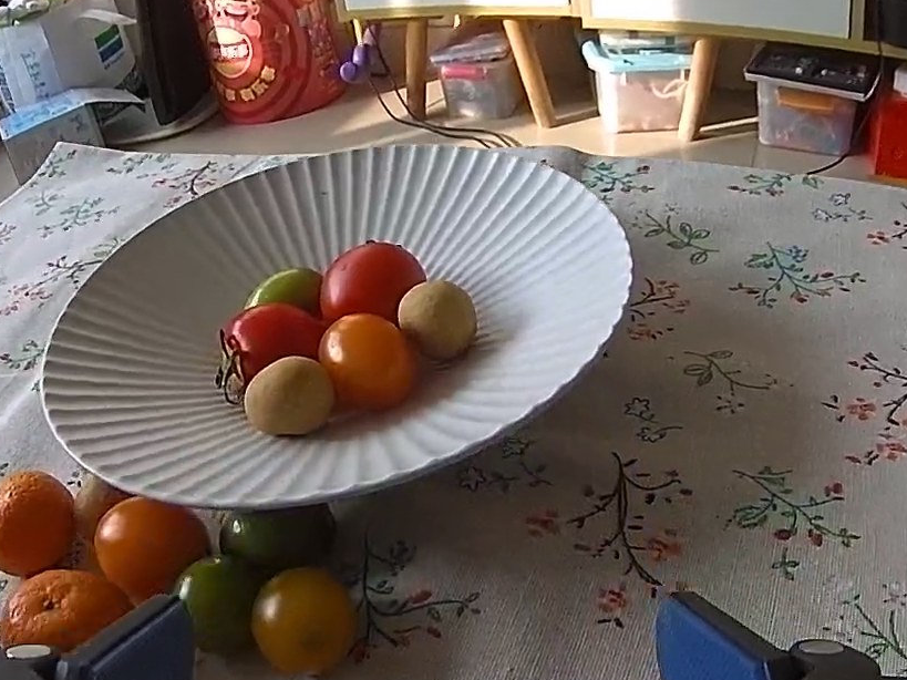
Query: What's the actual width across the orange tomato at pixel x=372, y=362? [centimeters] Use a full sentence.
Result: A grasp on the orange tomato at pixel x=372, y=362 requires a jaw opening of about 2.7 centimeters.
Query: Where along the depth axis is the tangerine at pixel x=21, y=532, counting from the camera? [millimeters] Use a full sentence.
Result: Looking through the camera, the tangerine at pixel x=21, y=532 is about 241 millimeters away.
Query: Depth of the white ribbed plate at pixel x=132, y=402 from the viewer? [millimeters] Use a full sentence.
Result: Looking through the camera, the white ribbed plate at pixel x=132, y=402 is about 270 millimeters away.
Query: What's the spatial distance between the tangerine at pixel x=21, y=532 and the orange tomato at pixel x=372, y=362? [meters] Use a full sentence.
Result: The distance of the tangerine at pixel x=21, y=532 from the orange tomato at pixel x=372, y=362 is about 0.126 meters.
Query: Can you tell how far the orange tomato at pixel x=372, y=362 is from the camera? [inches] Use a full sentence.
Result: In camera coordinates, the orange tomato at pixel x=372, y=362 has a depth of 10.2 inches.
